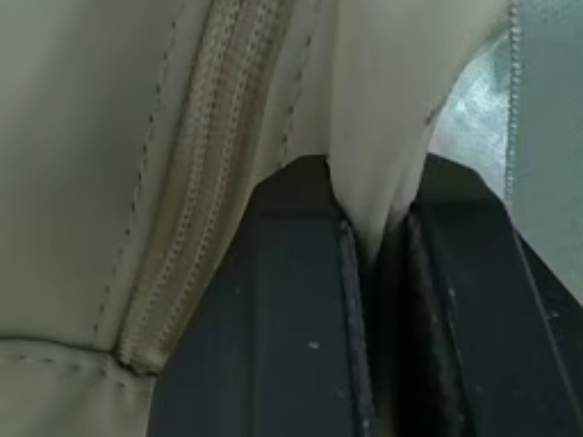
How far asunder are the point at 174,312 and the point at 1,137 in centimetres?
3.0

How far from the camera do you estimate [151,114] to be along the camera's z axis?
106 mm

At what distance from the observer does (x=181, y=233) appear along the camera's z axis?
108mm

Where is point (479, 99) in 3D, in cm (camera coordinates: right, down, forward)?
(2.2, -1.4, 10.3)

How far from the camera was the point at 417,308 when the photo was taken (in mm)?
71

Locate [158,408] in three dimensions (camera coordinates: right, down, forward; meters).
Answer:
(-0.009, 0.013, 0.065)

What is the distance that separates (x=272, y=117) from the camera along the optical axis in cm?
10.1

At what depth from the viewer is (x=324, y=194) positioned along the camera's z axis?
0.083 metres

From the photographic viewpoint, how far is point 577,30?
111 mm

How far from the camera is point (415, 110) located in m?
0.078

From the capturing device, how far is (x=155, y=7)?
102 millimetres

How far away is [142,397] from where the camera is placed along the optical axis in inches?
4.54

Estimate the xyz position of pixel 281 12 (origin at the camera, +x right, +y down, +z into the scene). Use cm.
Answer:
(-0.1, -2.3, 9.7)

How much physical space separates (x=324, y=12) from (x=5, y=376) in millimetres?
65
